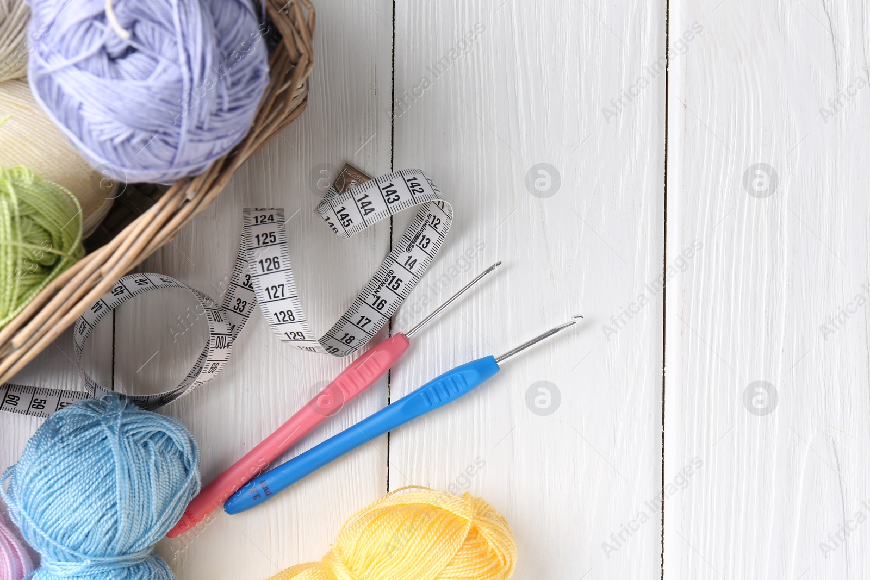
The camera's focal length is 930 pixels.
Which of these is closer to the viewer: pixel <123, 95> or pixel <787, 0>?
pixel <123, 95>
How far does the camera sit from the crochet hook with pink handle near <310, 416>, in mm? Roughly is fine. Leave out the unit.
349
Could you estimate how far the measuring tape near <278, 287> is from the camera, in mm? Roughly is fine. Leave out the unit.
331
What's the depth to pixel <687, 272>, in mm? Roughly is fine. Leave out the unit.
370
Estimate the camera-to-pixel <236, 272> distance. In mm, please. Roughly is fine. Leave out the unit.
351
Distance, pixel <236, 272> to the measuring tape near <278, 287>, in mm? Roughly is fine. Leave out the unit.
28
